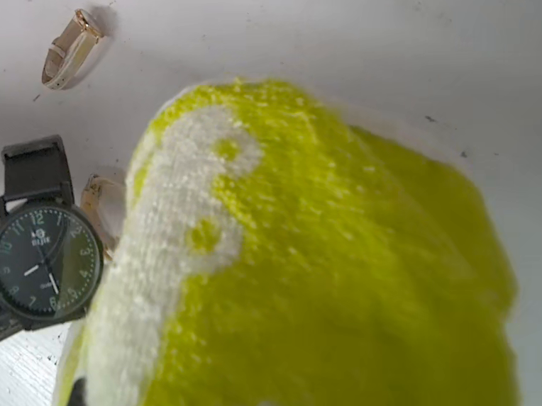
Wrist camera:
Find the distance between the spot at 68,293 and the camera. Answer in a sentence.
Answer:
The distance from the camera to the spot at 68,293 is 6 inches.
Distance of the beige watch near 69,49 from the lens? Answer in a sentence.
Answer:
In this image, the depth of the beige watch near 69,49 is roughly 16 inches.
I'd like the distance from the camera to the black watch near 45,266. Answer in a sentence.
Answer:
In camera coordinates, the black watch near 45,266 has a depth of 6 inches.
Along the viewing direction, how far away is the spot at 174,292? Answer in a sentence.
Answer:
The depth of the spot at 174,292 is 3 inches.
